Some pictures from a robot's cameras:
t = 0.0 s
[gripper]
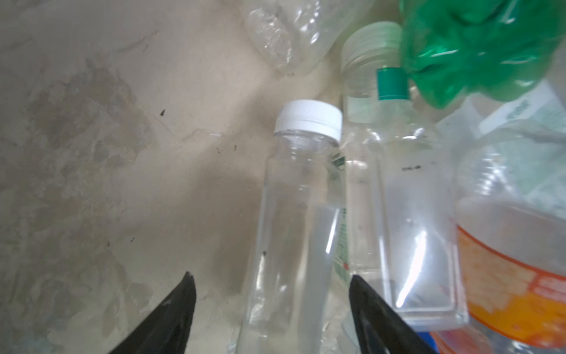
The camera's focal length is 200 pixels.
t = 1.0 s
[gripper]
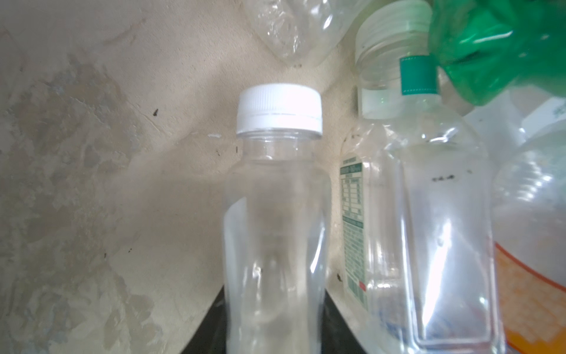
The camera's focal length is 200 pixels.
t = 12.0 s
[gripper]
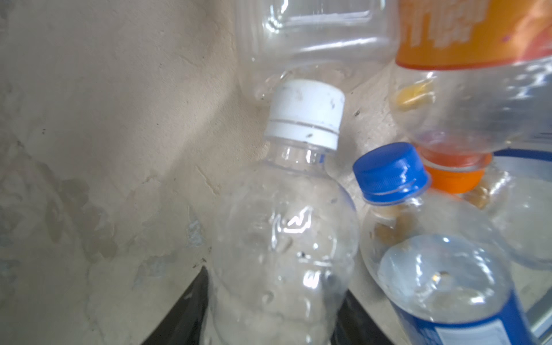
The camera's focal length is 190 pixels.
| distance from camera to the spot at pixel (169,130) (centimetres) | 12.5 |
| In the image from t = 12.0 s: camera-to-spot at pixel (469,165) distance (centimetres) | 10.0 |
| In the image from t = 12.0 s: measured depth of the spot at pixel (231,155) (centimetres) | 12.8 |
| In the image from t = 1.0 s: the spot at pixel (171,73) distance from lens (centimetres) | 14.0 |
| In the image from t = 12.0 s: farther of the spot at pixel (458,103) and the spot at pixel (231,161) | spot at pixel (231,161) |
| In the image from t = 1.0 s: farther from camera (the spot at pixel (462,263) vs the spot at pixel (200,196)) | spot at pixel (200,196) |
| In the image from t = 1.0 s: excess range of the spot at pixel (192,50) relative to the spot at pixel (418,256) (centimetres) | 5.4 |
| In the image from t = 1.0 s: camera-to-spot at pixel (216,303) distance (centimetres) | 7.5 |
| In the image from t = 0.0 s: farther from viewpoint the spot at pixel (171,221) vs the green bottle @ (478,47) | spot at pixel (171,221) |
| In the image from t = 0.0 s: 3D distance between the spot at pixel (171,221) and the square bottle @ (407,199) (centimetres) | 15.8 |
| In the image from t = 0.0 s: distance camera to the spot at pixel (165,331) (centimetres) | 6.8 |
